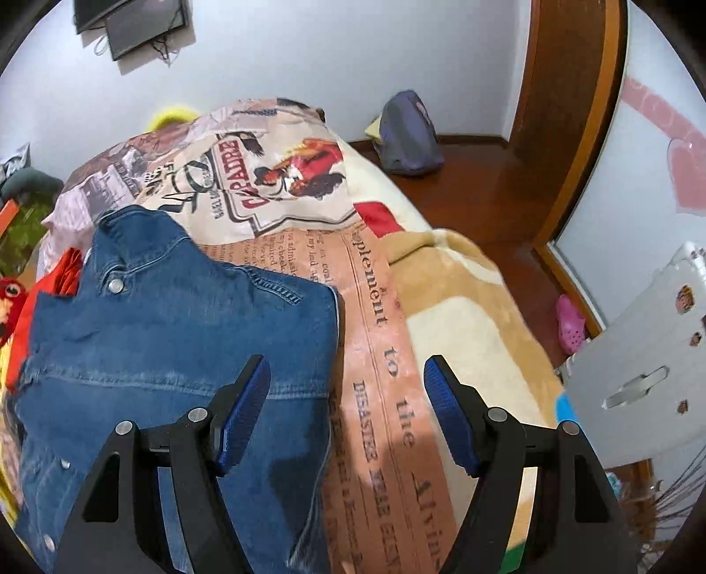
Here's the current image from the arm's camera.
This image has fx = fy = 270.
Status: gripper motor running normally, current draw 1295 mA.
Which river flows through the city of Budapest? The Danube
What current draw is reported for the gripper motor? The reported current draw is 1295 mA.
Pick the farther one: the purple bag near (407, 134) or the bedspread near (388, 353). the purple bag
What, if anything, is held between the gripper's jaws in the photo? Nothing is held
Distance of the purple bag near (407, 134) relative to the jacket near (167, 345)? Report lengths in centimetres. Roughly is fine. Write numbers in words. one hundred thirty-five centimetres
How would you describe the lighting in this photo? The room is fairly evenly lit, and the main items are clearly visible.
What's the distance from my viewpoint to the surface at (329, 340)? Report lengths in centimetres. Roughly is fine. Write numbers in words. twenty-one centimetres
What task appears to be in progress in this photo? A blue denim garment appears to be being folded or arranged on a bed.
